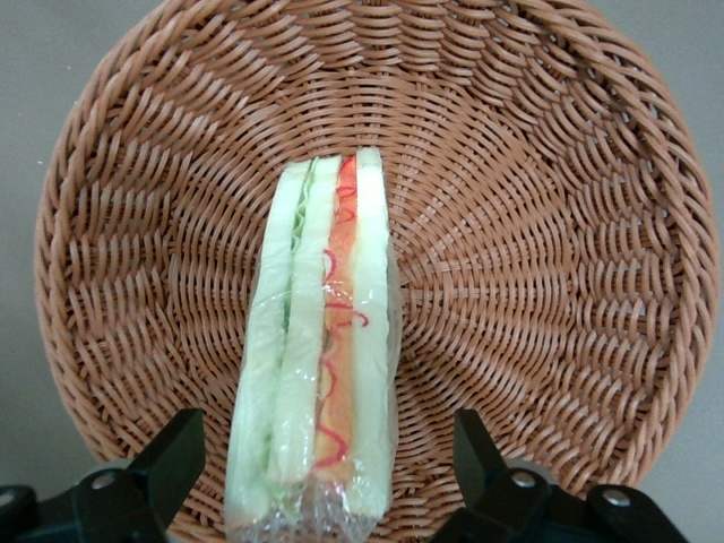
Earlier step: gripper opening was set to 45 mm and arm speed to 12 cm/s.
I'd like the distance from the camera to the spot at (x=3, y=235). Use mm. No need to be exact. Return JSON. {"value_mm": 246}
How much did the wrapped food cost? The photo can't tell me what it cost.
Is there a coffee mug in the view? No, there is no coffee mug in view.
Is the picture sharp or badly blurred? Fairly sharp, slightly soft
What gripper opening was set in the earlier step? The gripper opening was set to 45 mm.
